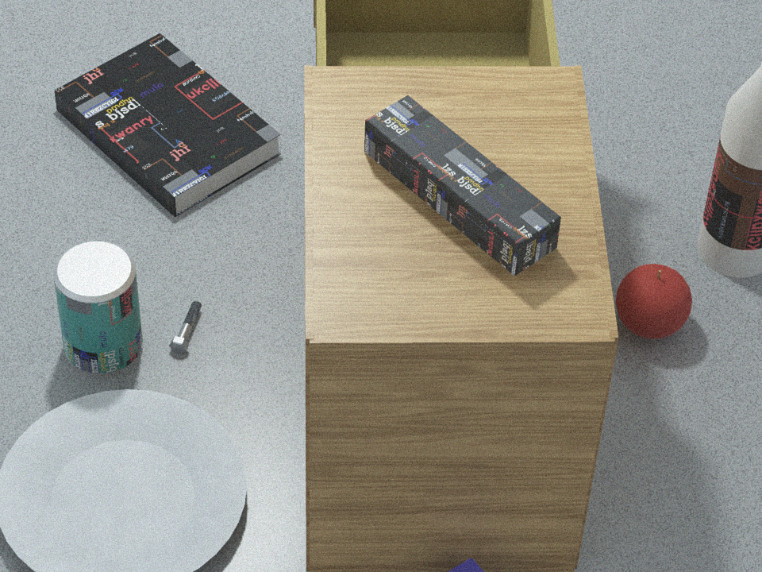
Prompt: checking depth order, the point at (590, 293) or the can at pixel (98, 307) nearer the camera?
Response: the point at (590, 293)

Prompt: Are the camera and the box at pixel (462, 185) separated by more than 3 m? True or false?
Response: false

Prompt: Looking at this photo, what's the depth of the point at (609, 474)? Measure in meters.
Response: ~1.8 m

Prompt: Checking: how far is the book at pixel (167, 124) from my camera right now? Measure in meters.
Response: ~2.0 m

Prompt: depth from camera for the bolt at pixel (186, 330)
Measure in meters.
Response: ~1.9 m

Prompt: Camera-wise, the point at (189, 562) or the point at (636, 186), which is closer?
Response: the point at (189, 562)

Prompt: Estimate the distance between the camera and the point at (195, 424). Measure in meters.
Response: ~1.8 m

